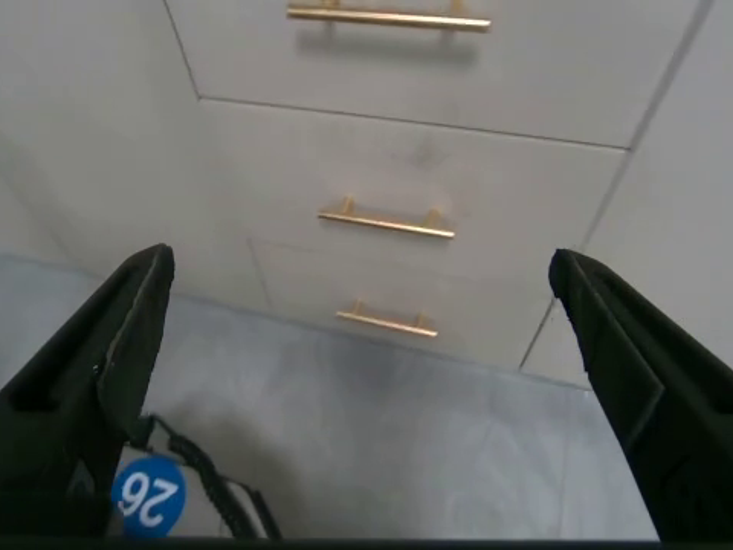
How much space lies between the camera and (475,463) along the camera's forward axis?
0.840m

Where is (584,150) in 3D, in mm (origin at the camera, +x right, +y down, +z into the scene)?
(195, -113, 467)

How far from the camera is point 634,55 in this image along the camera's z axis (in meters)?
0.391

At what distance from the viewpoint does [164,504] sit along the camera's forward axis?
0.567 m

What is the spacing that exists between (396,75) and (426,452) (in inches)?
24.77

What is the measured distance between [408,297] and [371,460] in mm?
306

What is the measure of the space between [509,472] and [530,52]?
2.171ft

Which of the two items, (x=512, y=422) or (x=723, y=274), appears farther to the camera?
(x=512, y=422)

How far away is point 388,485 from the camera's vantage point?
830mm

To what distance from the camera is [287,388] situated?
2.946 ft

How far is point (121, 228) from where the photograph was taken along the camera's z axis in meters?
0.787

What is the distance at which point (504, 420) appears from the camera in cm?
86.5

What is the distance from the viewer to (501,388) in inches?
34.70

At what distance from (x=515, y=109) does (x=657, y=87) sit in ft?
0.346

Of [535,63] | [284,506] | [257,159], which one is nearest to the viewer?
[535,63]

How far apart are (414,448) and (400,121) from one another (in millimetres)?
576

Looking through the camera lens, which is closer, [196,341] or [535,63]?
[535,63]

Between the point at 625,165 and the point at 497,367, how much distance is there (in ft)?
1.573

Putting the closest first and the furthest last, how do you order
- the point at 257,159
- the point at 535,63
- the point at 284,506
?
the point at 535,63, the point at 257,159, the point at 284,506

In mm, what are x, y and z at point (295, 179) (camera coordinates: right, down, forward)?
(-85, -113, 591)

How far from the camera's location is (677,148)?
44.5 centimetres

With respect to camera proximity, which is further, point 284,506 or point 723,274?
point 284,506

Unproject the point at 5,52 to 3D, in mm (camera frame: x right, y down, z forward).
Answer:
(-406, -250, 531)
